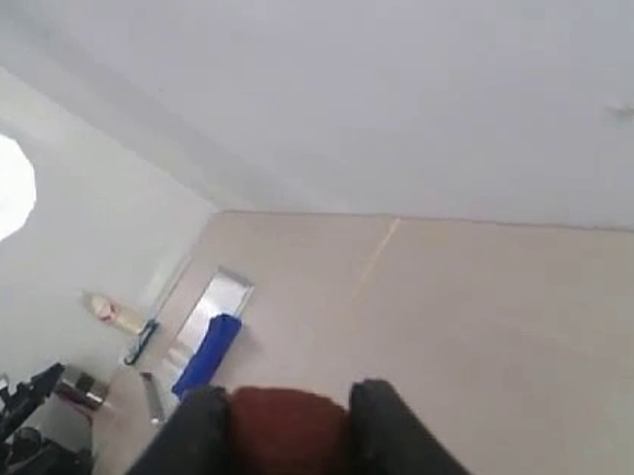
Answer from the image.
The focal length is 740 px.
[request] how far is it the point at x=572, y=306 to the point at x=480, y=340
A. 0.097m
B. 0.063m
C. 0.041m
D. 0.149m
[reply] A.
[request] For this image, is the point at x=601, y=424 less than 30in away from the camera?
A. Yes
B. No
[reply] A.
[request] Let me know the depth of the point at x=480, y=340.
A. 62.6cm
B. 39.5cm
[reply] A.
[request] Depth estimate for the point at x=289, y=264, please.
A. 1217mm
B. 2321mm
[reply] A.
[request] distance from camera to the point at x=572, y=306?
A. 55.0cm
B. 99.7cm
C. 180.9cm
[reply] A.
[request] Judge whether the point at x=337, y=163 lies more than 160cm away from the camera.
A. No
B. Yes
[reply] A.
